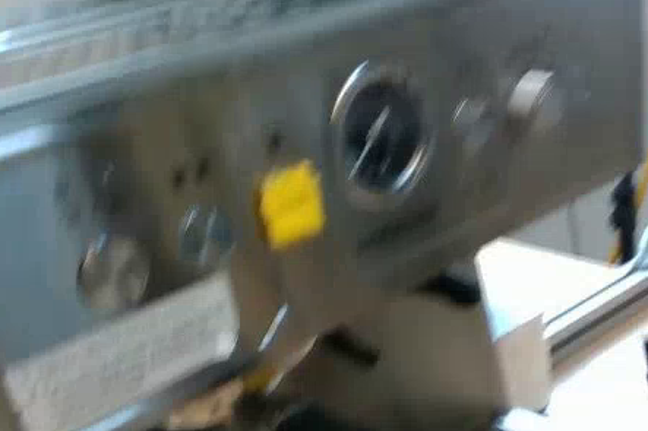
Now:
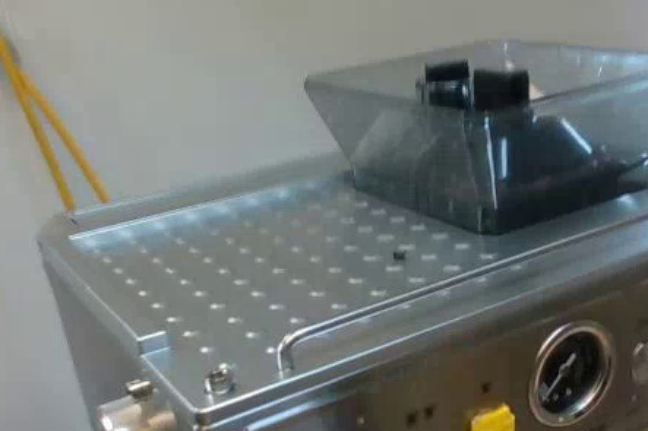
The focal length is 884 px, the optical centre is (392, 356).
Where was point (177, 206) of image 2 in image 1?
out of view
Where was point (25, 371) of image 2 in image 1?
out of view
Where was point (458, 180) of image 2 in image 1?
out of view
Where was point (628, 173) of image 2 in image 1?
out of view
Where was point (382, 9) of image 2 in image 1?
out of view
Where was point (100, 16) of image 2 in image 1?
out of view
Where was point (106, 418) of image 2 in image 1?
out of view
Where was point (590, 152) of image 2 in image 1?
out of view
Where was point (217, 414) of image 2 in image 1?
out of view
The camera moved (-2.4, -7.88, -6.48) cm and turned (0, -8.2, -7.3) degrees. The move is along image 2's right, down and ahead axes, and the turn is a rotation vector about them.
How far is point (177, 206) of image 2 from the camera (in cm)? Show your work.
In image 1: out of view, so can't triangulate
Depth by eye ≈ 47.1 cm
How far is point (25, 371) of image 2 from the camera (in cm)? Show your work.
In image 1: out of view, so can't triangulate
Depth by eye ≈ 102.4 cm
